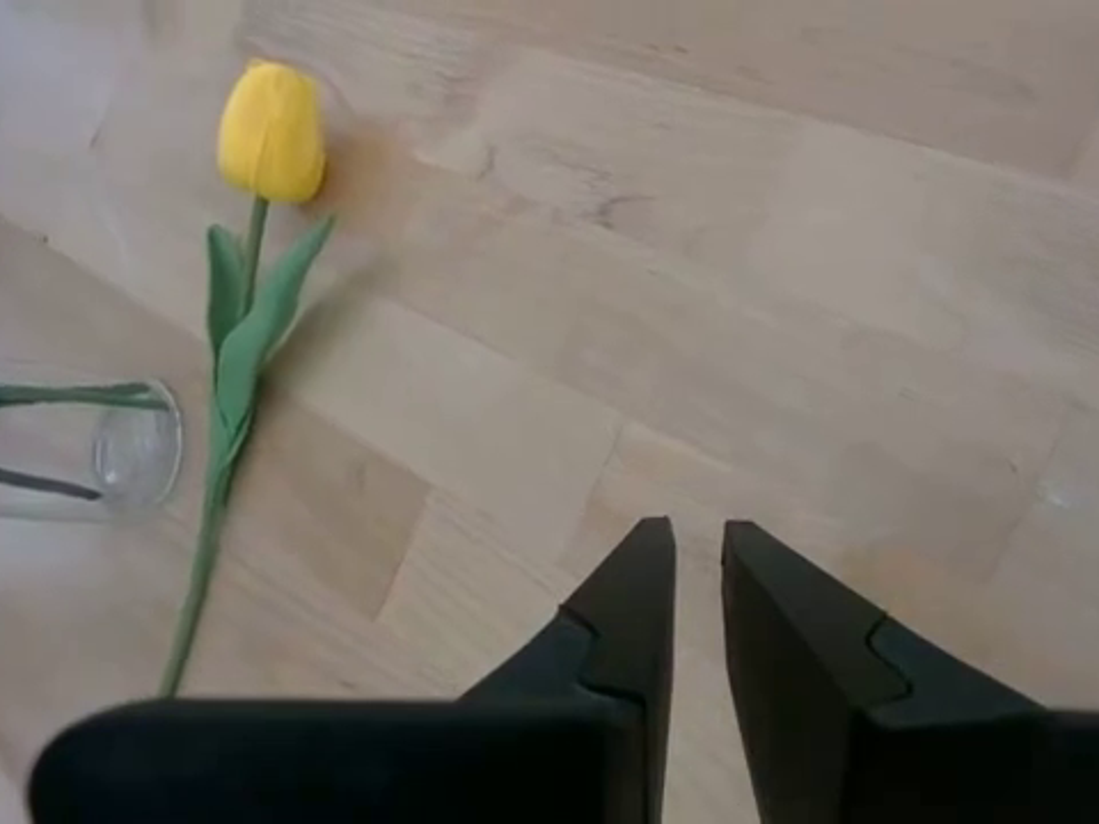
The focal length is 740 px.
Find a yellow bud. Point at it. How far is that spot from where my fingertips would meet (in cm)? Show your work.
Where the fingertips would meet: pixel (704, 542), depth ≈ 10.9 cm
Yellow bud: pixel (269, 147), depth ≈ 24.6 cm
Forward = object depth − fingertip depth = 24.6 − 10.9 = 13.7 cm
Right of the fingertips ≈ -13.2 cm
Down from the fingertips ≈ -10.8 cm
Straight-line distance = √(forward² + right² + down²) = √(13.7² + (-13.2)² + (-10.8)²) = 21.9 cm
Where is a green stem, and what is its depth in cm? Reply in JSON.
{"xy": [257, 204], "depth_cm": 26.8}
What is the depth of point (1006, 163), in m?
0.180
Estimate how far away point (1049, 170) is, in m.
0.176
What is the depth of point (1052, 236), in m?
0.174
